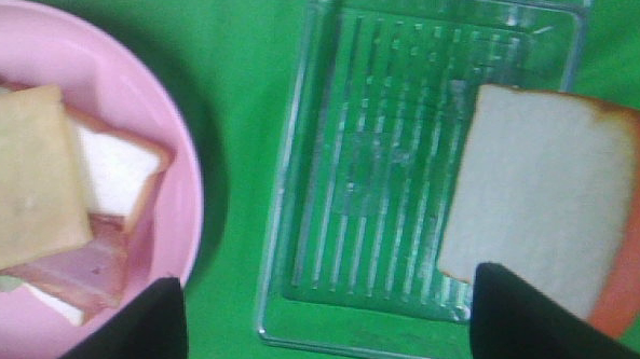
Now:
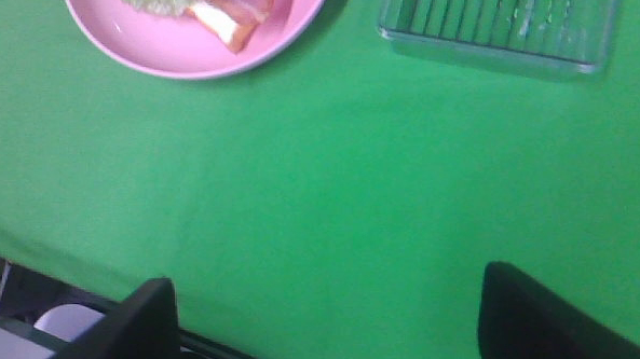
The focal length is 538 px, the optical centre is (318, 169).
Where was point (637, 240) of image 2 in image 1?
out of view
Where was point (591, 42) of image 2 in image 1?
hidden
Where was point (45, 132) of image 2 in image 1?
out of view
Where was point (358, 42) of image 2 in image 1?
[240, 292]
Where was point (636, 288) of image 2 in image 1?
out of view
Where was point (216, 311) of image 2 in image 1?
out of view
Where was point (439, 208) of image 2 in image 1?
out of view
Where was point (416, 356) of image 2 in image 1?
out of view
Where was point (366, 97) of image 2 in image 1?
[257, 356]
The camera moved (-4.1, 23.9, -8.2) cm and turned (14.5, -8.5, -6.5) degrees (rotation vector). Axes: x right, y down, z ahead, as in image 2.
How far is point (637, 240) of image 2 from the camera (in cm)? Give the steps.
In image 1: out of view, so can't triangulate
Estimated depth ≈ 33.0 cm
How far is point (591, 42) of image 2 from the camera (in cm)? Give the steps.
In image 1: hidden, so can't triangulate
Estimated depth ≈ 34.9 cm
